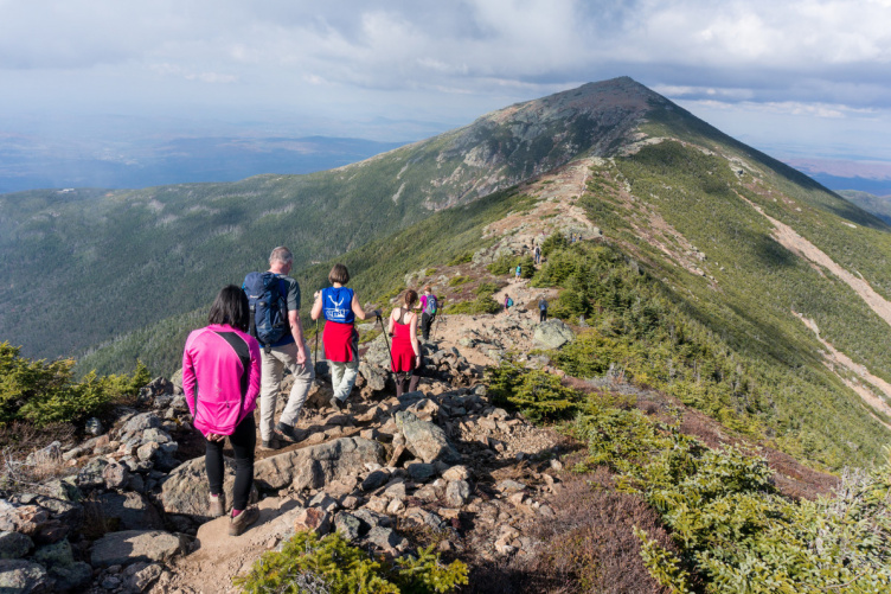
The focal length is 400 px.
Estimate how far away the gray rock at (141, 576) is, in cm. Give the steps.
Edges: (122, 574), (161, 574)
Actual span ≈ 34.4 cm
Span in pixels = 161 - 122 = 39 px
Depth = focal length × actual span / span in pixels = 400 × 34.4 / 39 = 352.8 cm
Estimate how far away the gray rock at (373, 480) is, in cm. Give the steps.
Edges: (361, 486), (388, 473)
Actual span ≈ 41.4 cm
Span in pixels = √((388 - 361)² + (486 - 473)²) = 30 px
Depth = focal length × actual span / span in pixels = 400 × 41.4 / 30 = 552.0 cm
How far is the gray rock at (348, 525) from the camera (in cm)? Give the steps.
Edges: (347, 512), (347, 540)
Actual span ≈ 27.7 cm
Span in pixels = 540 - 512 = 28 px
Depth = focal length × actual span / span in pixels = 400 × 27.7 / 28 = 395.7 cm
